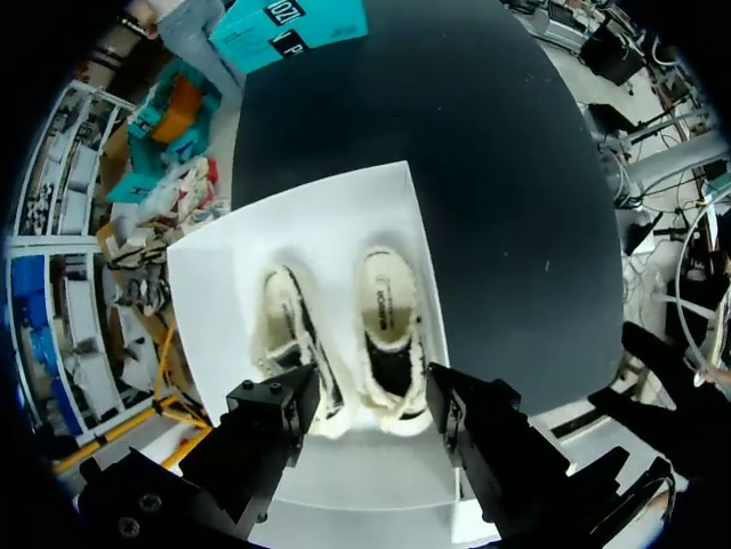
**Question:** Quick one: how much further out is point (523,300) than point (195,382)? Answer in mm.
**Answer:** 81 mm

**Question:** which one is more distant point (185,230) or point (446,130)
**Answer:** point (185,230)

**Question:** What's the camera depth reading for point (367,478)? Answer in mm.
**Answer:** 260 mm

**Question:** how far apart point (185,230) and point (531,235)
Answer in mm.
**Answer:** 1640 mm

**Question:** I'm wondering how far point (446,130) is from point (367,478). Answer in mm.
**Answer:** 521 mm

